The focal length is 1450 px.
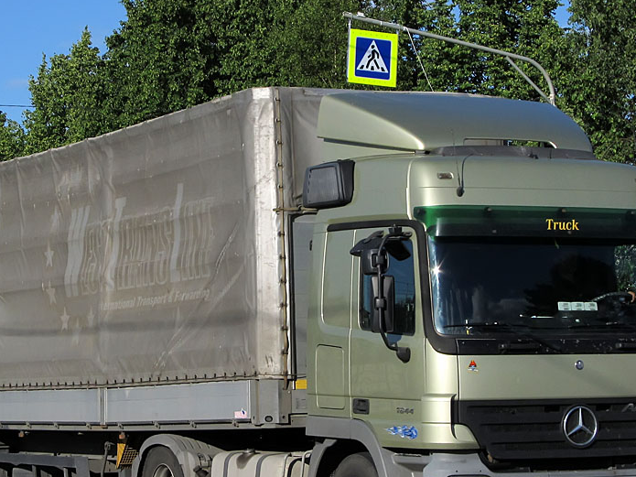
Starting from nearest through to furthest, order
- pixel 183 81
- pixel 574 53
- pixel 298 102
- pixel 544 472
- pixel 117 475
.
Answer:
pixel 544 472 → pixel 298 102 → pixel 117 475 → pixel 574 53 → pixel 183 81

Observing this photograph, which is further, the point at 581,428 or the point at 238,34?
the point at 238,34

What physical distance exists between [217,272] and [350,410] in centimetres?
224

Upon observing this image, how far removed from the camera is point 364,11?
50.1 metres

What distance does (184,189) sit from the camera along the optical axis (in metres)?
13.5

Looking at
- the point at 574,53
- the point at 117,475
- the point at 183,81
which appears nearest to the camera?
the point at 117,475

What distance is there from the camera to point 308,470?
1180 centimetres

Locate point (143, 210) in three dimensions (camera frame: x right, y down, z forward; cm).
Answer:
(-171, -28, 1417)

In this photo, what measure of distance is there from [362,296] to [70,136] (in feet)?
158

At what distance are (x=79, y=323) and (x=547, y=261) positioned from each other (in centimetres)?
605

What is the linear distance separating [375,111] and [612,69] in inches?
880

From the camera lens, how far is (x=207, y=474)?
1326cm

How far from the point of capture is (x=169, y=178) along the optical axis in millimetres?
13803

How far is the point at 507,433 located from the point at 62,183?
6997mm

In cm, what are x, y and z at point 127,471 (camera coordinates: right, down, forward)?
(-192, 236, 1464)

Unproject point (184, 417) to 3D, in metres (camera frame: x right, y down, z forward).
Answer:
(-1.23, 1.65, 13.37)

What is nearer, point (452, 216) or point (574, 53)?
point (452, 216)

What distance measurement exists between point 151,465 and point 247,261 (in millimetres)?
2751

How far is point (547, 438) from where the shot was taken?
10.5 m

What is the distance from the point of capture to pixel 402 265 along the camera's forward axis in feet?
35.6

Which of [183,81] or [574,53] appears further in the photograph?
[183,81]

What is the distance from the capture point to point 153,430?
13.9m

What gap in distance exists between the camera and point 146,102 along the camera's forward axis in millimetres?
47379
